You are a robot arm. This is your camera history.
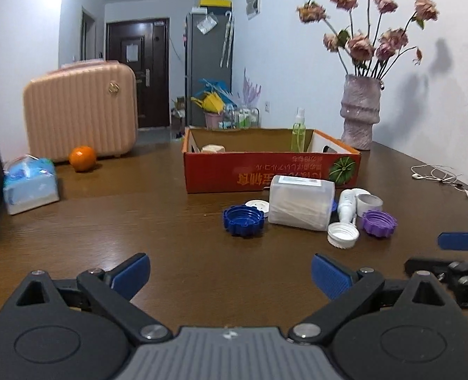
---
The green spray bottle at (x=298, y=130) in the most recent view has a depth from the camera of 61.4 centimeters.
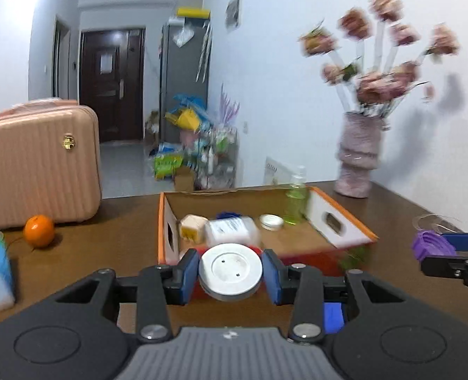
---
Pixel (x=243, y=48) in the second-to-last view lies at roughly 252.6 centimeters from the camera.
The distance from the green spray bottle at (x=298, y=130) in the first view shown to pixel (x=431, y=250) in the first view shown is 41.8 centimeters.
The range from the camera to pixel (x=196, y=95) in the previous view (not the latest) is 293.3 centimeters.
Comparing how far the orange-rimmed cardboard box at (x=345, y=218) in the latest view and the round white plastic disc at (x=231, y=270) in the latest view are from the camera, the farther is the orange-rimmed cardboard box.
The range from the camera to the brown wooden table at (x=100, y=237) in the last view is 45.1 centimeters.
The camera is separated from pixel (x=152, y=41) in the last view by 392.4 centimeters.
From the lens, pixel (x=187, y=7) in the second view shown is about 299.1 centimeters away.
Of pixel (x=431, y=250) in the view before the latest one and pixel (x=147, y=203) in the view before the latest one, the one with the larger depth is pixel (x=147, y=203) in the view before the latest one.
